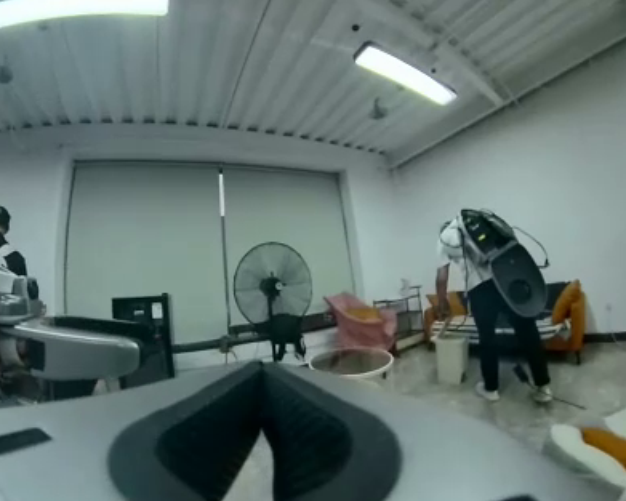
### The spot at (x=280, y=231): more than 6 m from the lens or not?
no

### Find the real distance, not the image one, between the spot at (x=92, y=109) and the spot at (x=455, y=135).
About 4.49 m apart.

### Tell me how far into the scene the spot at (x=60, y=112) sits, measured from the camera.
I'd estimate 1.41 m.

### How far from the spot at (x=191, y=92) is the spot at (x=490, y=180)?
Roughly 3.61 m.

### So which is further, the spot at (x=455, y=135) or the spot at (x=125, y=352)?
The spot at (x=455, y=135) is further.

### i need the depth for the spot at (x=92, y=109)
The spot at (x=92, y=109) sits about 1.57 m away.

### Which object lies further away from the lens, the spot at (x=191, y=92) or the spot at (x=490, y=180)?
The spot at (x=490, y=180), it's more distant.

